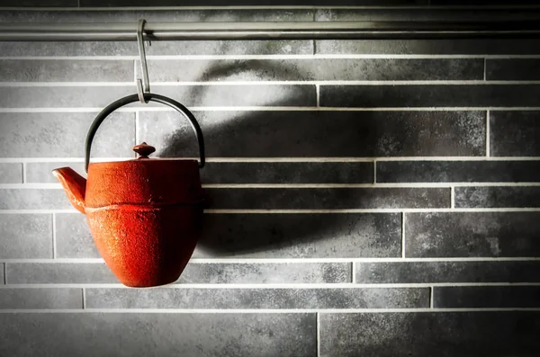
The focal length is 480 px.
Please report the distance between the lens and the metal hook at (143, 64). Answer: Looks like 20.2 inches.
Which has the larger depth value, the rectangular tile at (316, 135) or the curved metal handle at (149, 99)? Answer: The rectangular tile, by depth.
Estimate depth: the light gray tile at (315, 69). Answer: About 24.4 inches.
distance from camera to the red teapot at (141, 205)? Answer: It's about 19.9 inches away.
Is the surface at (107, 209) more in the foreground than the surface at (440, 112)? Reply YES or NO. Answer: YES
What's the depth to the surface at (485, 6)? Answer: Somewhere near 24.3 inches.
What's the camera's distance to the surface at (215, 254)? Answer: I'd say 24.7 inches.
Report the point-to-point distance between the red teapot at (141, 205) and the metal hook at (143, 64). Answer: About 5.9 inches apart.
